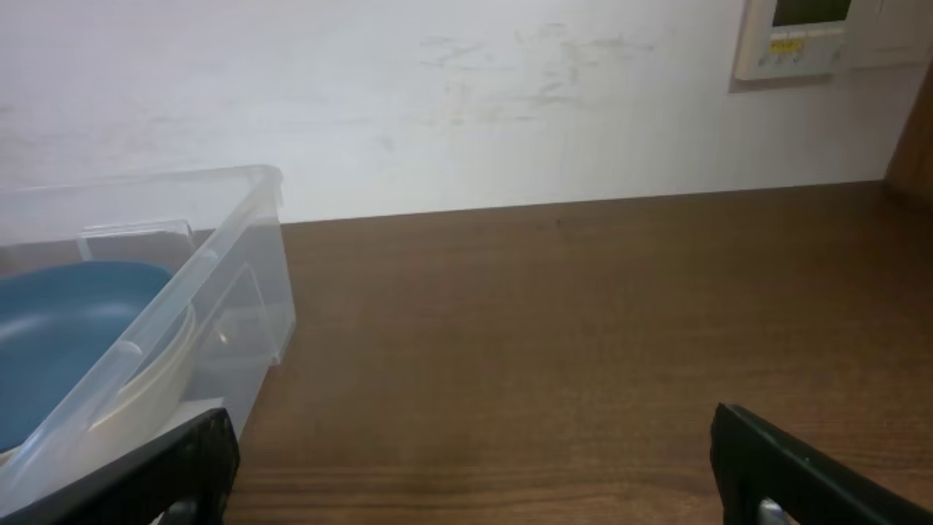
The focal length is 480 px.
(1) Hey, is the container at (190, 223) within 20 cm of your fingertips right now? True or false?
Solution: false
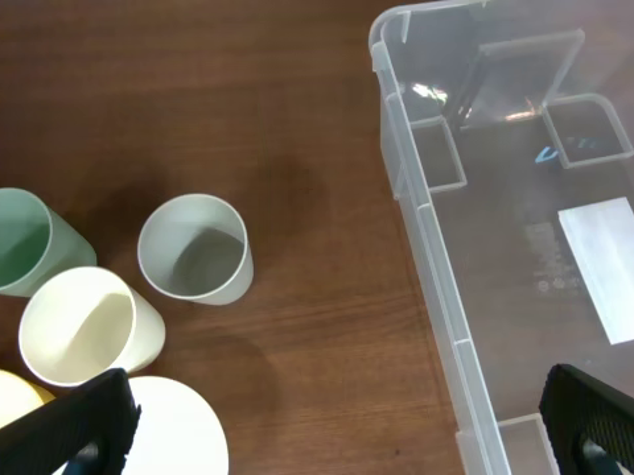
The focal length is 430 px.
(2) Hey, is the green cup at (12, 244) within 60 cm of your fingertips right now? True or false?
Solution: true
